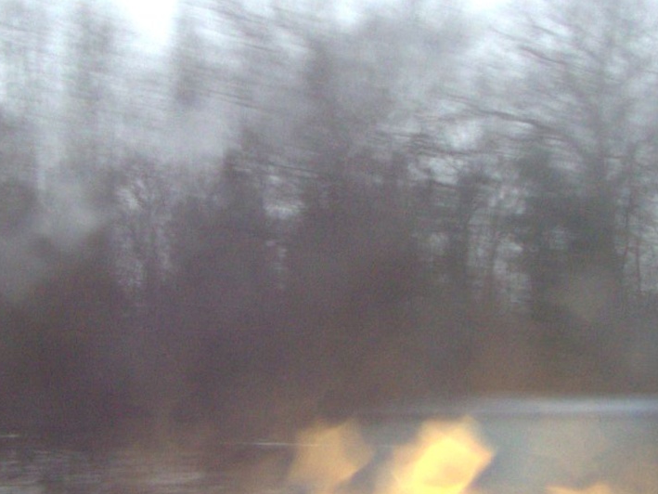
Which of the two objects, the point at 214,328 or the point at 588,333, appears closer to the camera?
the point at 214,328

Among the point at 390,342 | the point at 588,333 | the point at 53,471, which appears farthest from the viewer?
the point at 588,333

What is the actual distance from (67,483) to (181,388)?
210 cm

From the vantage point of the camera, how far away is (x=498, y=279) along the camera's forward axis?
70.1 ft

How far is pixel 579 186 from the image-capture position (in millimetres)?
20705

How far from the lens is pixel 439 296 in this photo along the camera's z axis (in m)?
24.5

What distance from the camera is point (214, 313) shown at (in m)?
13.2

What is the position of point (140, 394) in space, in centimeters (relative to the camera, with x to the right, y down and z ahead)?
(-247, 183, 1161)

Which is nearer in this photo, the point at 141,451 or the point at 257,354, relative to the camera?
the point at 141,451

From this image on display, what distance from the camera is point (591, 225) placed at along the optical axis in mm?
20648

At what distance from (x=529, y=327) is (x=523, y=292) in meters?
0.97

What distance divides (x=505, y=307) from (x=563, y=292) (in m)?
1.26

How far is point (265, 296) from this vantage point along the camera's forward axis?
14.0m

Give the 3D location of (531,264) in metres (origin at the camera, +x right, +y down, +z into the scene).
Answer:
(4.35, 0.42, 20.83)

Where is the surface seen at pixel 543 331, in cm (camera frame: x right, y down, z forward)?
(467, 184, 2089)

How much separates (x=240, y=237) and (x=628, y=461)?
7959mm

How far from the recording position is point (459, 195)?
24521 mm

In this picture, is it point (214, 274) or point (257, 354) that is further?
point (257, 354)

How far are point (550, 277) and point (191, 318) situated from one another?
33.1ft

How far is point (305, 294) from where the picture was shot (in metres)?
13.5

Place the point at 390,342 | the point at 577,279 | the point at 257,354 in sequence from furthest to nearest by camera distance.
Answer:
1. the point at 577,279
2. the point at 390,342
3. the point at 257,354

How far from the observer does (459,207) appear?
2457 cm

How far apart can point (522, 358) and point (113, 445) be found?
11.9 meters
